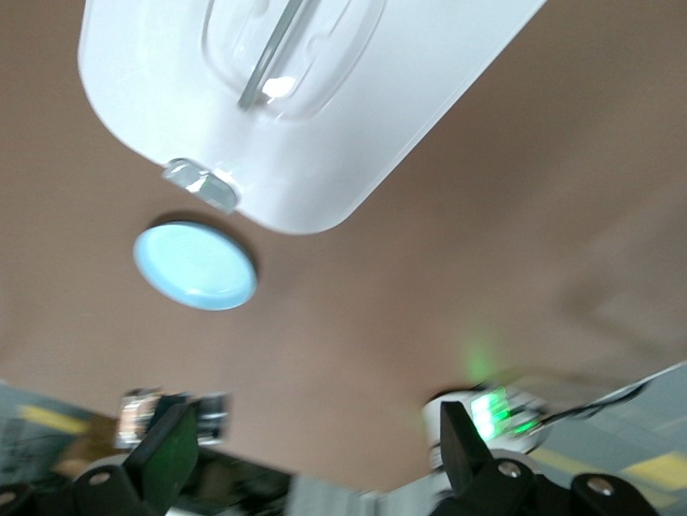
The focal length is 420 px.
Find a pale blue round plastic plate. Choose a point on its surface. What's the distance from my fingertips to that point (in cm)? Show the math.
Where the fingertips would meet: at (318, 411), depth: about 16.4 cm
Pale blue round plastic plate: at (189, 260), depth: about 66.8 cm
Ahead = object depth - fingertip depth = 66.8 - 16.4 = 50.4 cm
Right of the fingertips: about -24.1 cm
Down from the fingertips: about -5.8 cm
Total distance = sqrt(ahead^2 + right^2 + down^2) = sqrt(50.4^2 + (-24.1)^2 + (-5.8)^2) = 56.2 cm
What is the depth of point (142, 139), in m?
0.34
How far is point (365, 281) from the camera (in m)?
0.65
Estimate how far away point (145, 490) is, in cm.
11.2
